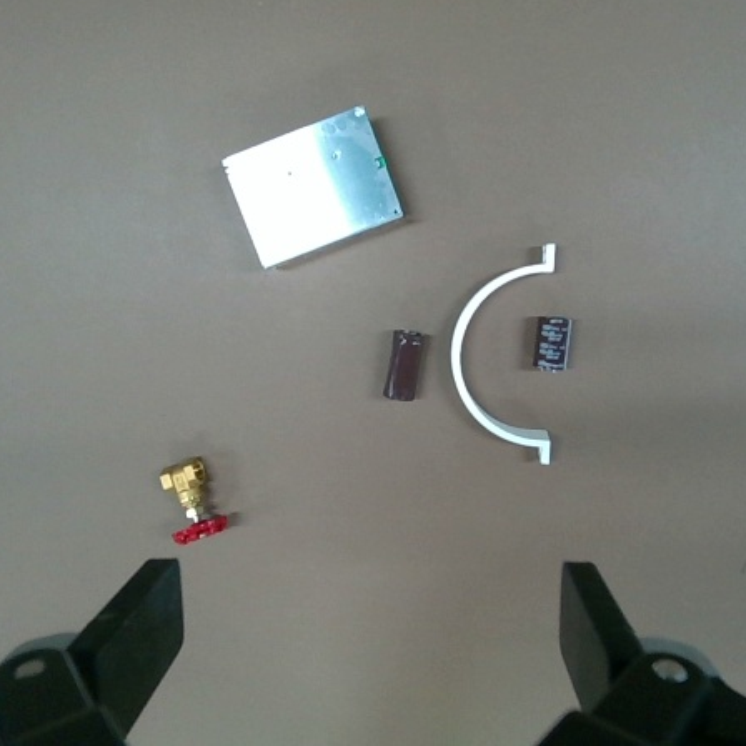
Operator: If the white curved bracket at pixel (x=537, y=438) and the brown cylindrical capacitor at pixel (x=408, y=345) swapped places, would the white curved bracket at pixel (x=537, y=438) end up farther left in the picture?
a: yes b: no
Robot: a: yes
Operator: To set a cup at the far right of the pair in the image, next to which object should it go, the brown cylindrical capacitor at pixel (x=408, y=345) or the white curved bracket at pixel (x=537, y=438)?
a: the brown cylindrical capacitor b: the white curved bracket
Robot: b: the white curved bracket
